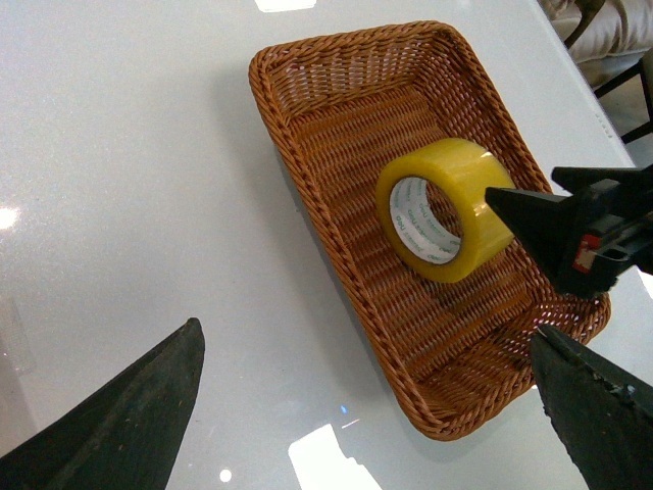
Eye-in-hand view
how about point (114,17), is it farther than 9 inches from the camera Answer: yes
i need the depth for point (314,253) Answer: 14.6 inches
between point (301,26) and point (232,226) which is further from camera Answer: point (301,26)
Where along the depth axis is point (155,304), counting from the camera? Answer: 12.6 inches
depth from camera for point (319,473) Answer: 12.3 inches
